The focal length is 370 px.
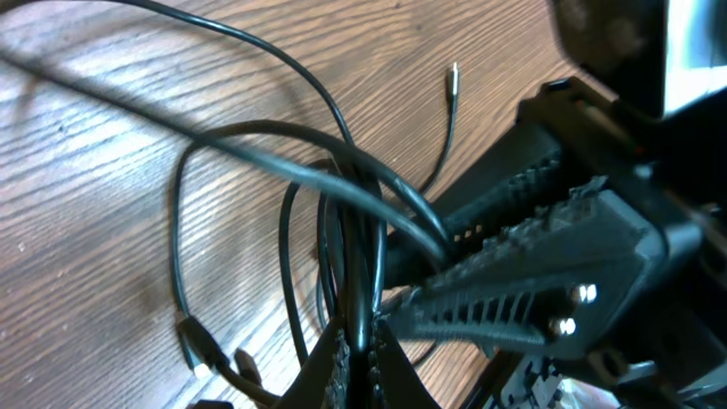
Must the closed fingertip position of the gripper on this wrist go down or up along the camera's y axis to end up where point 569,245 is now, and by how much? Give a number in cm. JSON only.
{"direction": "up", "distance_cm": 2.3}

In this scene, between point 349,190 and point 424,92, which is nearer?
point 349,190

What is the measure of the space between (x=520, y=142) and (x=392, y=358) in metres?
0.084

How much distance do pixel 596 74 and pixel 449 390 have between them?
30.3 cm

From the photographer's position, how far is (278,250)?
0.241m

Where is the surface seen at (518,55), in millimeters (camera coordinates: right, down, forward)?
(166, -161, 395)

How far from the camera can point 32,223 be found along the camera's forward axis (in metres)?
0.173

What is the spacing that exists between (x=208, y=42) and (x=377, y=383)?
0.731ft

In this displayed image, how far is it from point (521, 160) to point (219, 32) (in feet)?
0.643

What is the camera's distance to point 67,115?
0.181 meters

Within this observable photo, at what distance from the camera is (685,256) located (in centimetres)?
9.4

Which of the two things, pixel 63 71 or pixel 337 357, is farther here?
pixel 63 71

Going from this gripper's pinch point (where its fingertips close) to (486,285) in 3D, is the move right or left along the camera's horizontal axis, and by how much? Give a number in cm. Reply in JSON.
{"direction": "right", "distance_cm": 3.5}

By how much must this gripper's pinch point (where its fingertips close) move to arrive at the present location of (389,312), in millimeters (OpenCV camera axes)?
(8, 0, 19)

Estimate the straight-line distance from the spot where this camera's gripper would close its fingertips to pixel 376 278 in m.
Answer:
0.015

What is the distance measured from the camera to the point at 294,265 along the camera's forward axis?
0.248 m

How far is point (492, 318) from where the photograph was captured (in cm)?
12.1

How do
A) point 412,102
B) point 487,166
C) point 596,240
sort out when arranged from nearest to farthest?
point 596,240
point 487,166
point 412,102

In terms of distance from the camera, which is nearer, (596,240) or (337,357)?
(337,357)

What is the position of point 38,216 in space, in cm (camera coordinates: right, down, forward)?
(-15.6, 0.5, 17.4)

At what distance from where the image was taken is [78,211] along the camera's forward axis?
0.183 metres

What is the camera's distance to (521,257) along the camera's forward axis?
0.100 meters

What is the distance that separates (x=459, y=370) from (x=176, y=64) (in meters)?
0.329

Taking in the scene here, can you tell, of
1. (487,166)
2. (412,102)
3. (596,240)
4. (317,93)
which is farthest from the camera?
(412,102)

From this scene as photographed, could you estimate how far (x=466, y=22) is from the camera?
0.348 metres

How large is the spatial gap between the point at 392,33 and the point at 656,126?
231 millimetres

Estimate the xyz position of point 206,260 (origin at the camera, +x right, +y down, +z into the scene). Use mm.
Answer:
(-93, 33, 216)
